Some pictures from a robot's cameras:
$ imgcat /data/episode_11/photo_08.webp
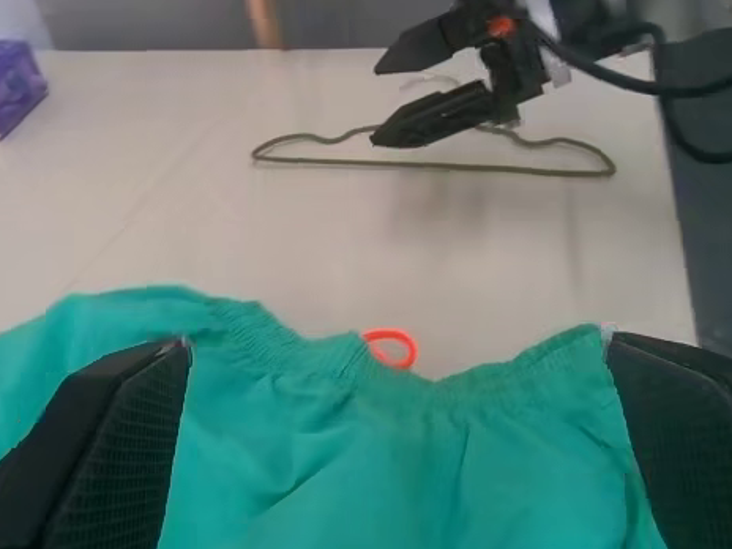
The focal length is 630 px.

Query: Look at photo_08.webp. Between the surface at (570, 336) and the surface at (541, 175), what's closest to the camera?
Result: The surface at (570, 336)
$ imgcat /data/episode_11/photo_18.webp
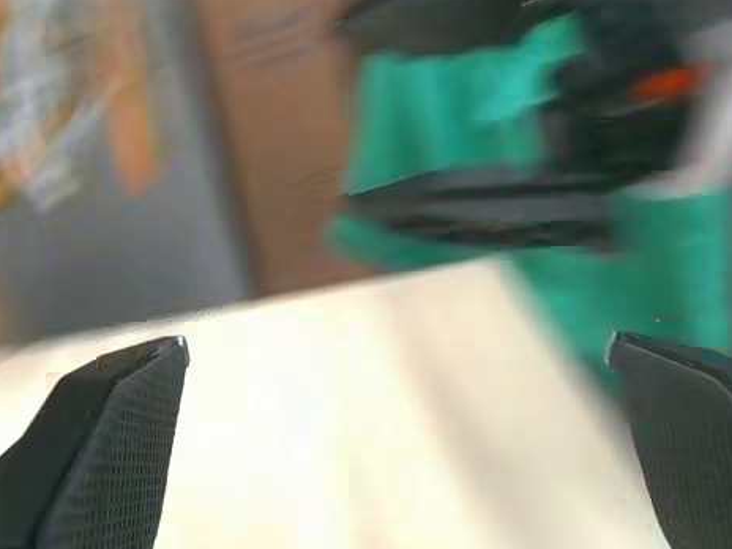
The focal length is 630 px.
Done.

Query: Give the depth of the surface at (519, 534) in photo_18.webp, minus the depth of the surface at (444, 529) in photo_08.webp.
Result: 5.0 centimeters
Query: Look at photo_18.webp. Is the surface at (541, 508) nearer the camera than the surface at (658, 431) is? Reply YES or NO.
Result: NO
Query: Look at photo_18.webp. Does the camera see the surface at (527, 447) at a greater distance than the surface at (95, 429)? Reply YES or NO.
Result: YES
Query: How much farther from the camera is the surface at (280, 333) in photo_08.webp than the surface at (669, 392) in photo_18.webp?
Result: 23.5 centimeters
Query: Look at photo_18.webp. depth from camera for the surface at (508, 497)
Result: Roughly 28.8 centimeters
